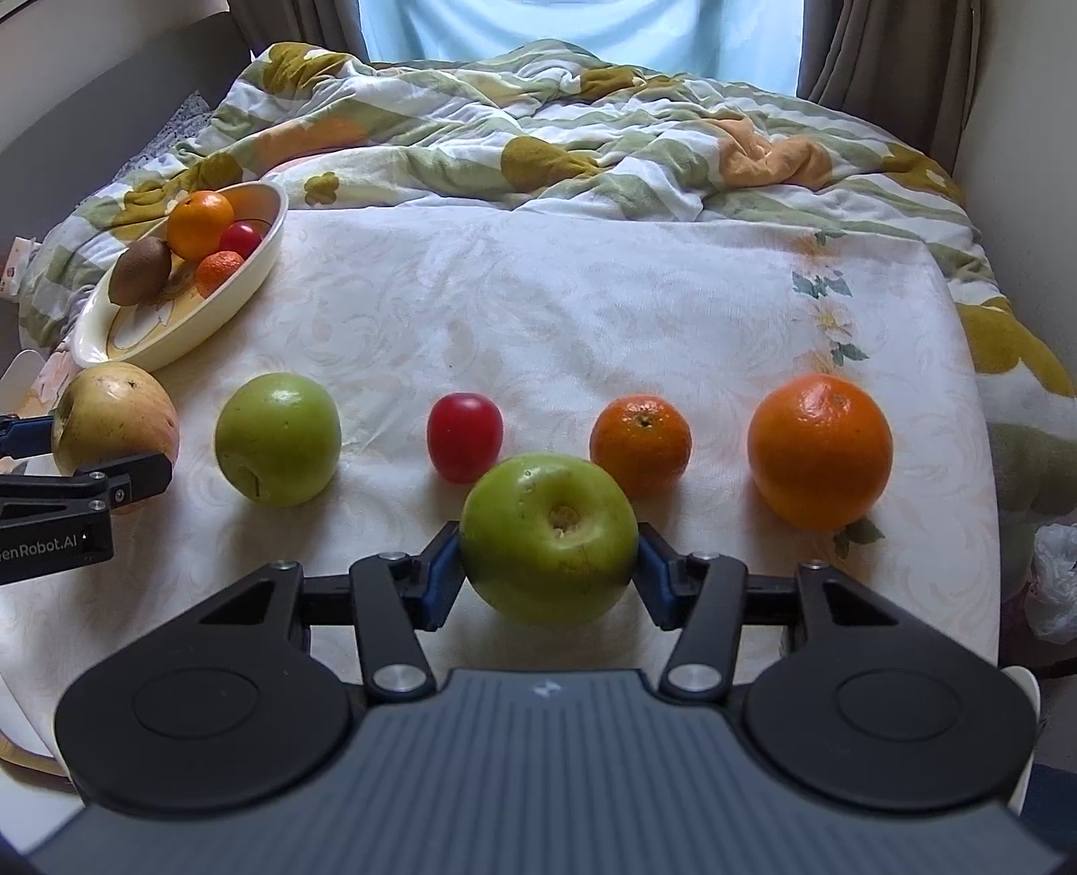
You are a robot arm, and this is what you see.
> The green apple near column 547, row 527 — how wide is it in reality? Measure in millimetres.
43 millimetres
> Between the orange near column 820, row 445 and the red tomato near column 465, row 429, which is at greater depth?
the red tomato
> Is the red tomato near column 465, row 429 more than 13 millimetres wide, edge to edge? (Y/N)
Y
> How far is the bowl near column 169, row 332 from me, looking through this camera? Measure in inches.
8.5 inches
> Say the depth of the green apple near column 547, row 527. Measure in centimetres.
11.3 centimetres
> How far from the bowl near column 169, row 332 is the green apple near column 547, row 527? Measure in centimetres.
23.9 centimetres
